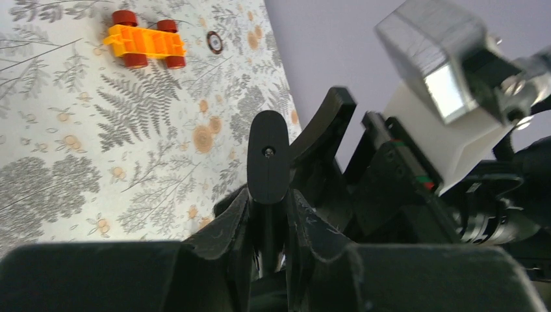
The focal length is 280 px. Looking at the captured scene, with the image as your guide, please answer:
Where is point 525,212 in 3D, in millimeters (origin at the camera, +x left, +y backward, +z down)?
(-141, -156, 30)

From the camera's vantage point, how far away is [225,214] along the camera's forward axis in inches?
4.02

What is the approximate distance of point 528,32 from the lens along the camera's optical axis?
20.83 inches

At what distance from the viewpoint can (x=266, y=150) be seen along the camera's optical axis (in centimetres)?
9.9

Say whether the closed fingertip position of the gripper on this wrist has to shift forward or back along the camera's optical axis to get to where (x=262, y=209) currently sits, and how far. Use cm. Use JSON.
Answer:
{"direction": "back", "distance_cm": 5.7}

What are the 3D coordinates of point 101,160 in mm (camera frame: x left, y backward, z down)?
(199, -316, 2)

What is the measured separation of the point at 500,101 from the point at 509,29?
2.017 ft

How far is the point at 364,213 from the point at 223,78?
0.427 meters

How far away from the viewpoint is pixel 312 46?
0.705 m

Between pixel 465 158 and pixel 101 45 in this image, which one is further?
pixel 101 45

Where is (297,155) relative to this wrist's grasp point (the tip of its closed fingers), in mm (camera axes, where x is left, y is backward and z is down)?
(-15, -30, -21)

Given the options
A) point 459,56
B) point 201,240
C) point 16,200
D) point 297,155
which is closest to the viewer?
point 201,240

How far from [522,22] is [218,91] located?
0.587 meters

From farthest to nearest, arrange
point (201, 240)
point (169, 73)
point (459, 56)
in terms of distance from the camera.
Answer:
point (169, 73)
point (459, 56)
point (201, 240)

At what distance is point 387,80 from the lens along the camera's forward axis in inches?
26.78

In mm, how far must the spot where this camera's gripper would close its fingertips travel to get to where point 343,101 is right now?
65

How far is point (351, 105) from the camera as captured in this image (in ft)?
0.522

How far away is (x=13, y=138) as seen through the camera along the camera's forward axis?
249 mm

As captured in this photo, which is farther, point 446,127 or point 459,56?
point 446,127

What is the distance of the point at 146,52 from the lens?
13.65 inches

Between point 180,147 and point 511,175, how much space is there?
381mm

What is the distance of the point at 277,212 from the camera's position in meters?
0.095

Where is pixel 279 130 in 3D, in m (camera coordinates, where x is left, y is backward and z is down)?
(-0.001, -0.100, -0.010)

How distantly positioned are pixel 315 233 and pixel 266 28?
67.5 centimetres

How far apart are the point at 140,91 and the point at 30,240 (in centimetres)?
20.2

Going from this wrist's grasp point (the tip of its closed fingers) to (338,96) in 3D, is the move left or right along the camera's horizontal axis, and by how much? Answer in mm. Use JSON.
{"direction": "right", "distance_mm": 38}

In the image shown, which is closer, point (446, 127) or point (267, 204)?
point (267, 204)
